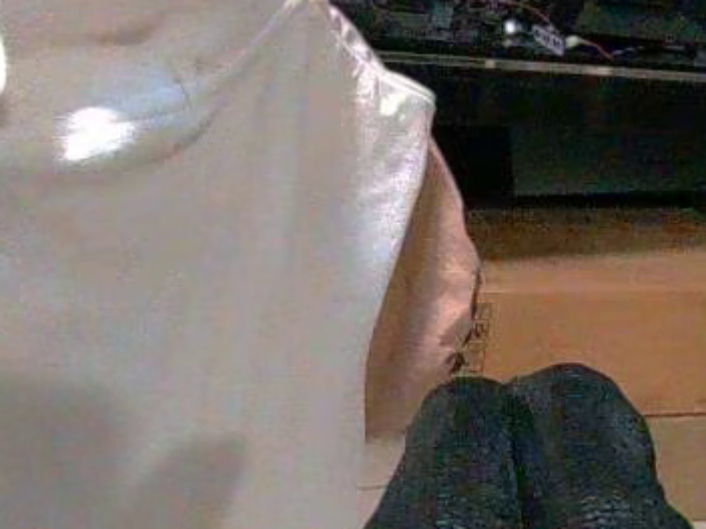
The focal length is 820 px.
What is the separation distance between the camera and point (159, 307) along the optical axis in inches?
9.95

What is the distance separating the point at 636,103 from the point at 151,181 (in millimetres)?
741

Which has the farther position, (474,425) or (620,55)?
(620,55)

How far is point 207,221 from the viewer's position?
10.07 inches

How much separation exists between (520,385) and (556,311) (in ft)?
3.033

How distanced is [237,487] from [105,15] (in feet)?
0.547

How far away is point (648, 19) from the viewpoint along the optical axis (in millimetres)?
848

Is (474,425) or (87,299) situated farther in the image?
(87,299)

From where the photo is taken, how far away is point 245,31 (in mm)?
241

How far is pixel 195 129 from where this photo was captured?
0.235 m

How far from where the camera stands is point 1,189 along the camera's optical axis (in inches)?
7.50

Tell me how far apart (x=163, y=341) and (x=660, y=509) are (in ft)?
0.685

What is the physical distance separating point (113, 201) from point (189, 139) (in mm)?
29

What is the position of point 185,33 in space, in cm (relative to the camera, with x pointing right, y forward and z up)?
(-4.3, 22.3, 6.0)

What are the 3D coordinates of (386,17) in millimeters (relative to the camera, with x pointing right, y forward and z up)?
(37, 894, 265)

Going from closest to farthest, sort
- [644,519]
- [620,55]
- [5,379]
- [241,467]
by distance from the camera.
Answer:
[644,519] < [5,379] < [241,467] < [620,55]

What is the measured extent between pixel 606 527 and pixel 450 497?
1.3cm

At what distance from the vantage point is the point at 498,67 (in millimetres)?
819

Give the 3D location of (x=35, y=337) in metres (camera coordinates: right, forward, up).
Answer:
(-0.081, 0.216, -0.019)

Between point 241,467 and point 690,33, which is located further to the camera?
point 690,33

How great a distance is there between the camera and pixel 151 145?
0.729 ft

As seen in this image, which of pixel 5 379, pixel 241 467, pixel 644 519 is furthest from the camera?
pixel 241 467

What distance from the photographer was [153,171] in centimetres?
22.8
